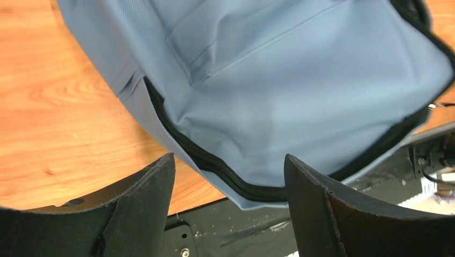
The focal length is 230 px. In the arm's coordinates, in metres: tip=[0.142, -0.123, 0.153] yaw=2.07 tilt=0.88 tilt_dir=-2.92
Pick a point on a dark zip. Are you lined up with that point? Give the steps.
Dark zip: pixel (184, 146)
Going straight down, the gripper lands at: (209, 147)
Gap right in the image ≈ -0.023 m
Gap up in the image ≈ 0.004 m
Image right, in the arm's axes = (cos(yaw), sin(yaw)) = (cos(2.07), sin(2.07)) = (-0.479, 0.878)
Image up, in the arm's axes = (-sin(yaw), cos(yaw)) = (-0.878, -0.479)
Move = gap right × image right + gap up × image up = -0.023 × (-0.479, 0.878) + 0.004 × (-0.878, -0.479) = (0.008, -0.022) m
Goal = tip + move = (0.142, -0.123) + (0.008, -0.022) = (0.150, -0.145) m
Length of the move = √(0.008² + (-0.022)²) = 0.023 m
Lined up (within 0.02 m)? 0.023 ≥ 0.02, so no
